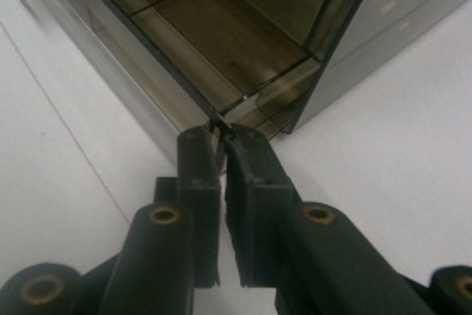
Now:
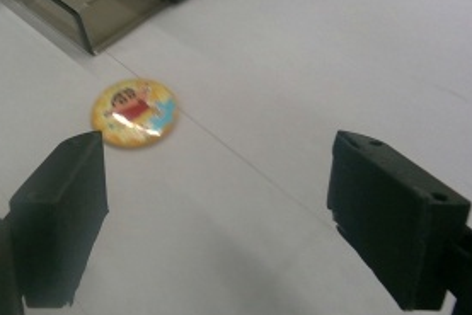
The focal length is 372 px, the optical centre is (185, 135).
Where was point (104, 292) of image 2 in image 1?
out of view
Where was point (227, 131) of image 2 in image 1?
out of view
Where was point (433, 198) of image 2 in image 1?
on the gripper
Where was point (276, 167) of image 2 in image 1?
out of view
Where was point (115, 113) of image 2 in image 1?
out of view
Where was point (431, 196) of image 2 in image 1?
on the gripper
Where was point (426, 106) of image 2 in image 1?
out of view
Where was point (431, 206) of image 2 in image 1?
on the gripper
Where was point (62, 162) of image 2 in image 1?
on the gripper
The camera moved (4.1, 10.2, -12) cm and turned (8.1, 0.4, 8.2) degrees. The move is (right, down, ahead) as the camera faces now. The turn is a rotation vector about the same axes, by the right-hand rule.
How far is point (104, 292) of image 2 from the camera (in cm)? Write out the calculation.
Same point in image 1: out of view, so can't triangulate
Depth ≈ 14.1 cm
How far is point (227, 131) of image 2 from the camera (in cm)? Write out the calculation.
Same point in image 1: out of view, so can't triangulate
Depth ≈ 18.5 cm
